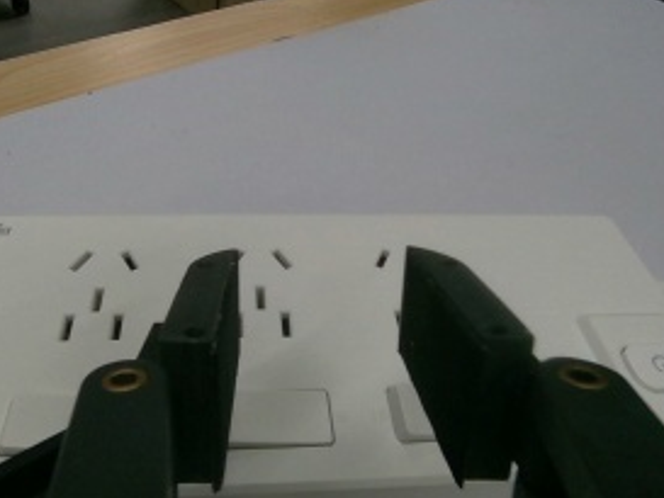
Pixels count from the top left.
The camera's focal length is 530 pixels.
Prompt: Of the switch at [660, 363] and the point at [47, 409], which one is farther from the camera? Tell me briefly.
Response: Farther: the switch at [660, 363]

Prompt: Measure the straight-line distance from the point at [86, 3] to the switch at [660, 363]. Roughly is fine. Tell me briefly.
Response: Just about 202 centimetres.

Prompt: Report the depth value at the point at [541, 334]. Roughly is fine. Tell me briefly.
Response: 15 centimetres from the camera.

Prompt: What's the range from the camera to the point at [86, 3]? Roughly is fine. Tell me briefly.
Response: That's 172 centimetres.

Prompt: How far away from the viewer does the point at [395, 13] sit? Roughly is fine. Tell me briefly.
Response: It's 34 centimetres away.

